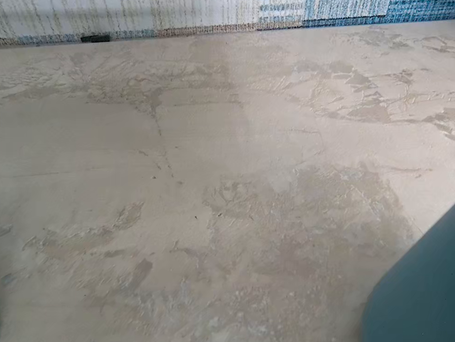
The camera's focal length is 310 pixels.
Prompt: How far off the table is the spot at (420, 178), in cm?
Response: The spot at (420, 178) is 0.0 centimeters above the table.

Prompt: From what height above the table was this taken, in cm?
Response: The camera is 17.4 centimeters above the table.

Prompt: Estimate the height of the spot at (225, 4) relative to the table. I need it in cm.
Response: The spot at (225, 4) is 1.7 centimeters above the table.

